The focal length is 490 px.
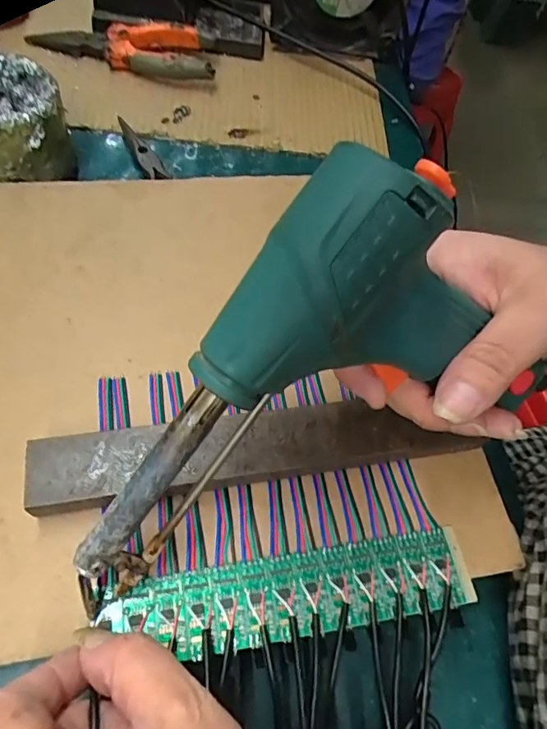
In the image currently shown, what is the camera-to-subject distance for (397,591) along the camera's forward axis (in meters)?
0.214

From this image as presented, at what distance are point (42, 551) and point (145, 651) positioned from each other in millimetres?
71

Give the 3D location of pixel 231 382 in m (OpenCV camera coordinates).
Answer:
(-0.013, 0.006, 0.153)

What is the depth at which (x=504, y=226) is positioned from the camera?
1.734 metres

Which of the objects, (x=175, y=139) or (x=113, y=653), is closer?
(x=113, y=653)

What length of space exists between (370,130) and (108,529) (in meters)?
0.396

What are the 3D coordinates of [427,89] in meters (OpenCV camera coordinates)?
(0.338, -0.604, 1.083)

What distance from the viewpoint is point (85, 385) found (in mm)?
248

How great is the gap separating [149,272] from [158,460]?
15.3 cm

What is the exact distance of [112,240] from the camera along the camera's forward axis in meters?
0.296

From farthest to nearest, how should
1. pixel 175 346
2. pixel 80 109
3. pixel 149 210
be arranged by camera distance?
pixel 80 109
pixel 149 210
pixel 175 346

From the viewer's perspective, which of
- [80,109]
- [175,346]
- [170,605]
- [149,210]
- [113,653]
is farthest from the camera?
[80,109]

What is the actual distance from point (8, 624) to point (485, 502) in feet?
0.708

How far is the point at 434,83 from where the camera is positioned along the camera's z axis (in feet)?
3.584

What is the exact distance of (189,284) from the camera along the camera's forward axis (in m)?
0.287

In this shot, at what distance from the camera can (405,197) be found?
136mm

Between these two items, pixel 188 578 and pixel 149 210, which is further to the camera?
pixel 149 210

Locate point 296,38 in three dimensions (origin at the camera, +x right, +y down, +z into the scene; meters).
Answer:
(0.022, -0.313, 0.472)

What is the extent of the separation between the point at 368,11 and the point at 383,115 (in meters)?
0.104

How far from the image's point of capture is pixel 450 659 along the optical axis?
24.0 cm

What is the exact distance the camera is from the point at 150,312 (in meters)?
0.275

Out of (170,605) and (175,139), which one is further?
(175,139)

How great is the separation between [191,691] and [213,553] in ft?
0.206
